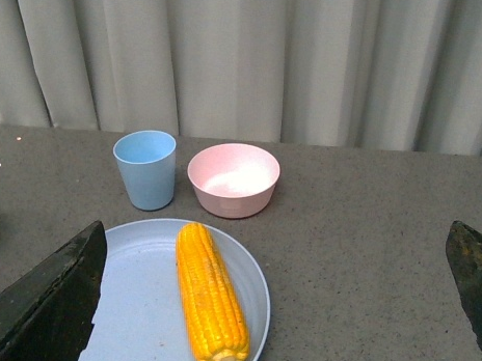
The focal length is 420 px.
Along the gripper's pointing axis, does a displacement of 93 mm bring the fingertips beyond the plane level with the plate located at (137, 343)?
no
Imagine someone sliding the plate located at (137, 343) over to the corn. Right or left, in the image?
right
